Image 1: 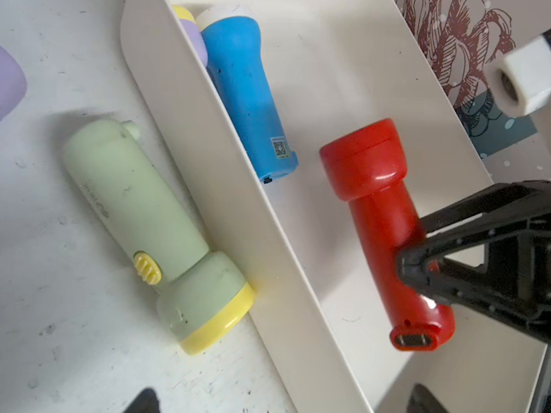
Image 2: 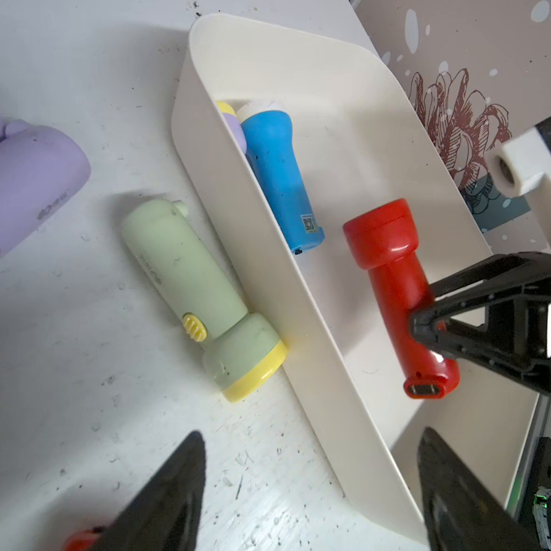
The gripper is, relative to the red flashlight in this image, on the left.
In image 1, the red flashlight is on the right.
